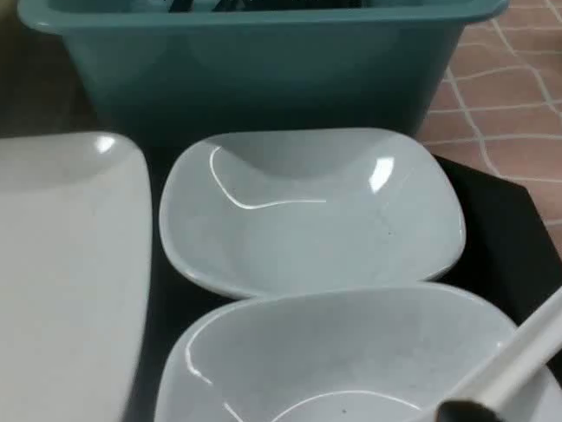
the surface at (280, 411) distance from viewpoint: 31 cm
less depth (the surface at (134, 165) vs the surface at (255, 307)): the surface at (255, 307)
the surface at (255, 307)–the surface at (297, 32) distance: 15 cm
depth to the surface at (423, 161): 37 cm
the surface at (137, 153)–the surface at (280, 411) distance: 15 cm
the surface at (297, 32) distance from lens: 38 cm
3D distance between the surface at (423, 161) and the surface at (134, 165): 14 cm
